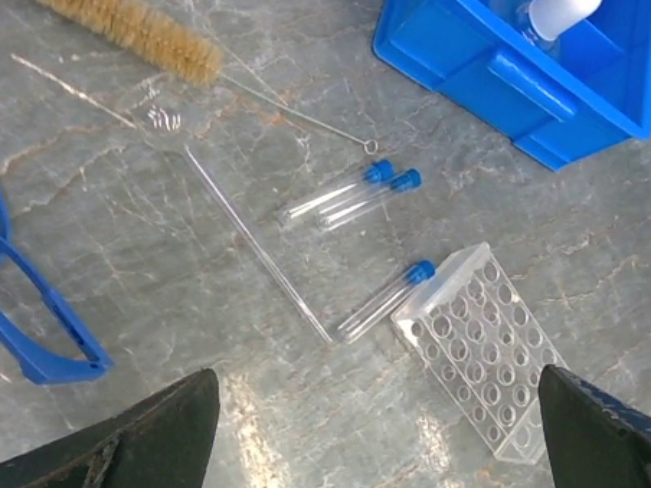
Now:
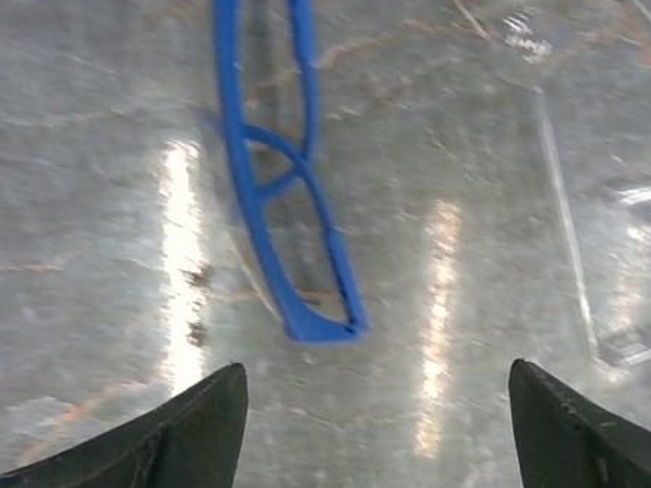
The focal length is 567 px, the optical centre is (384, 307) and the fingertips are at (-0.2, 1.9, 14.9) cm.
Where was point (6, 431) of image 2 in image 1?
out of view
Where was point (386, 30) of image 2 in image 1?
[51, 137]
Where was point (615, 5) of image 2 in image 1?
[226, 90]
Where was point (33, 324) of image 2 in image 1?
out of view
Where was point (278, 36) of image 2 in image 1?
out of view
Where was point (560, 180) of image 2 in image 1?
[237, 214]
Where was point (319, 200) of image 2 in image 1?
[31, 271]
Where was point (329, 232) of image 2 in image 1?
[47, 291]
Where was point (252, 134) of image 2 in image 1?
out of view
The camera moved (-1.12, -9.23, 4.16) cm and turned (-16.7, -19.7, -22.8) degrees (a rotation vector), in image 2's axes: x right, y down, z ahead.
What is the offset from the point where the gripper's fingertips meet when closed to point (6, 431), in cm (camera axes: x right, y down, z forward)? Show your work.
Same point in image 1: out of view, so can't triangulate
Depth ≈ 24.3 cm
Right of the camera ≈ -16.4 cm
Down from the camera ≈ 5.4 cm
Offset = (right, down, depth) - fingertips = (-16.4, 5.4, 24.3) - (-0.2, 1.9, 14.9) = (-16.2, 3.5, 9.4) cm
Between the fingers? no
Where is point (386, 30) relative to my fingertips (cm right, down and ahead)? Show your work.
Same point in image 1: (51, 137)
Lens distortion: small
Without the rotation = (51, 137) rotated by (16.7, 19.7, 22.8) degrees = (366, -120)
Parallax in y = -120 - 30 = -150 px
Pixels from centre = -120 - 307 = -427 px
Depth = (focal length * move down - pixels from centre * move ahead) / parallax = (567 * (-9.23) - (-427) * 4.16) / (-150) = (-5233.41 - (-1776.32)) / (-150) = -3457.09 / (-150) = 23.0 cm
Right of the camera = (x - centre x) * depth / focal length = (386 - 384) * 23.0 / 567 = 0.1 cm
Down from the camera = (y - centre y) * depth / focal length = (30 - 307) * 23.0 / 567 = -11.2 cm
Offset = (right, down, depth) - fingertips = (0.1, -11.2, 23.0) - (-0.2, 1.9, 14.9) = (0.3, -13.1, 8.1) cm
Between the fingers? no
